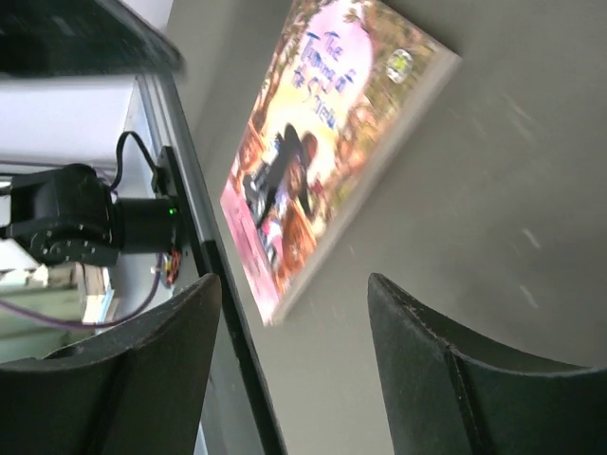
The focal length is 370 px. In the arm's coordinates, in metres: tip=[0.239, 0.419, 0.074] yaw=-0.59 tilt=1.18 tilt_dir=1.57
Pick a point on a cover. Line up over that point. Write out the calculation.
Cover: pixel (348, 59)
Where the gripper would land: (389, 272)
Gap right in the picture ~ -0.015 m
Gap up in the picture ~ 0.108 m
Picture right, in the arm's axes = (cos(yaw), sin(yaw)) = (cos(-0.59), sin(-0.59)) = (0.831, -0.556)
Picture up, in the arm's axes = (-sin(yaw), cos(yaw)) = (0.556, 0.831)
Move = gap right * picture right + gap up * picture up = -0.015 * (0.831, -0.556) + 0.108 * (0.556, 0.831) = (0.048, 0.098) m
Goal = tip + move = (0.239, 0.419) + (0.048, 0.098) = (0.287, 0.517) m
Length of the move = sqrt(0.048**2 + 0.098**2) = 0.109 m
Already lined up (within 0.02 m)? 0.109 >= 0.02, so no
